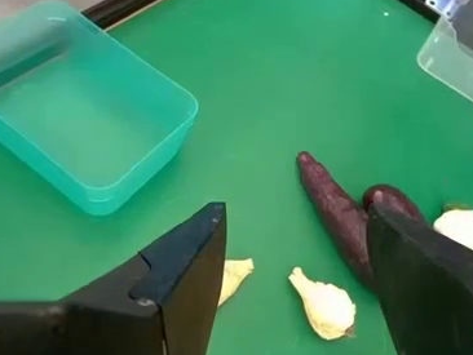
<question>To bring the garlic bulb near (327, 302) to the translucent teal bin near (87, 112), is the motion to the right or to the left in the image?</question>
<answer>left</answer>
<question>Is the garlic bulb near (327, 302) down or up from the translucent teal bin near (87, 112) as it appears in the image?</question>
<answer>down</answer>
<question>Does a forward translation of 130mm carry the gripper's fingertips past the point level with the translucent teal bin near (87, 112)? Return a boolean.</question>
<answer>false</answer>
